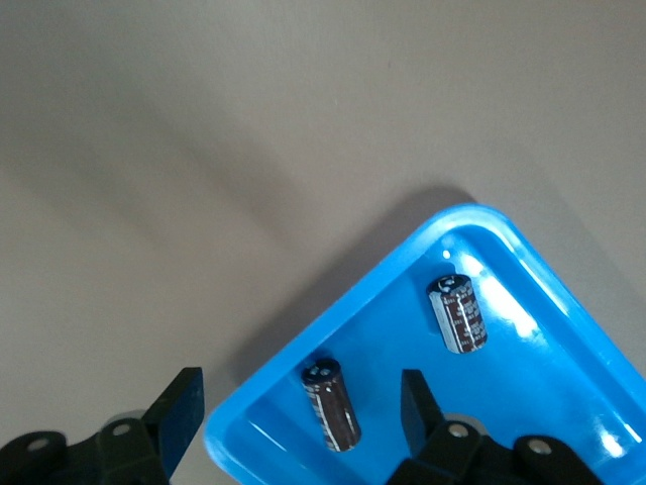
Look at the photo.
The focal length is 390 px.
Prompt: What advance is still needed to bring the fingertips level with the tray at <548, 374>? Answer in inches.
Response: About 5.0 in, forward only.

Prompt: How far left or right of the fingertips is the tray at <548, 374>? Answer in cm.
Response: Roughly 17.8 cm to the right for the tray at <548, 374>.

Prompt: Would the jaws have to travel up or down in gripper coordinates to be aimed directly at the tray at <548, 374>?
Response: For pointing at the tray at <548, 374>, the required vertical shift in the tool frame is down.

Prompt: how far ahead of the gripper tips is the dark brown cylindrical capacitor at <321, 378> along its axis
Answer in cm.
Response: The dark brown cylindrical capacitor at <321, 378>: 9.8 cm.

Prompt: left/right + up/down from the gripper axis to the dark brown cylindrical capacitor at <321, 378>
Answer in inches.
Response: The alignment correction needed for the dark brown cylindrical capacitor at <321, 378> in the gripper's own frame is 0.3 in to the right and 1.4 in down.

